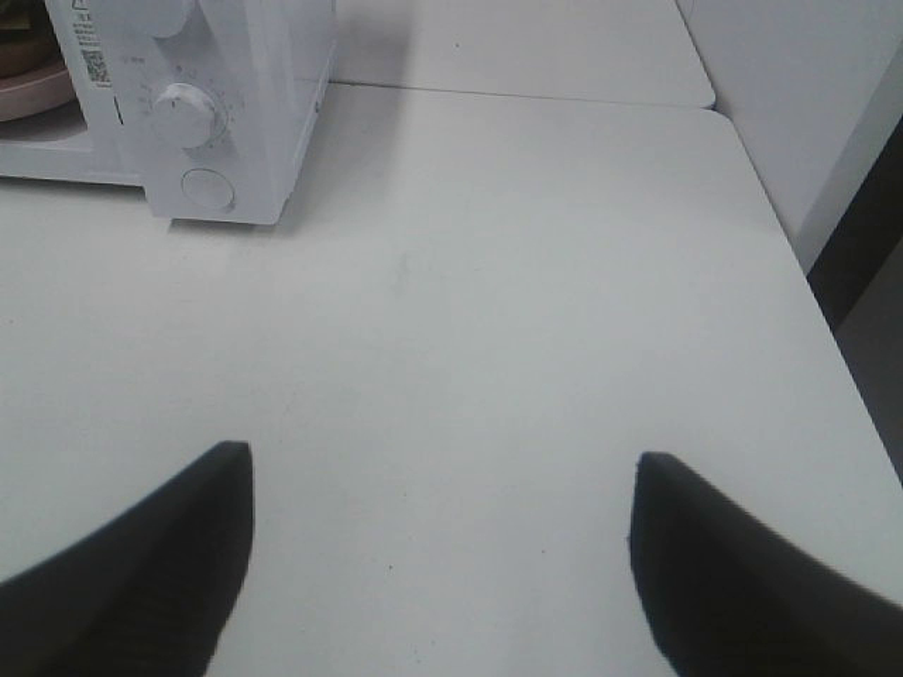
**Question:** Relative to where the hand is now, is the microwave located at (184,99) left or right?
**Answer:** Left.

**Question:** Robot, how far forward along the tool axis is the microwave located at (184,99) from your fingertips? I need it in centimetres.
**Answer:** 35.7 cm.

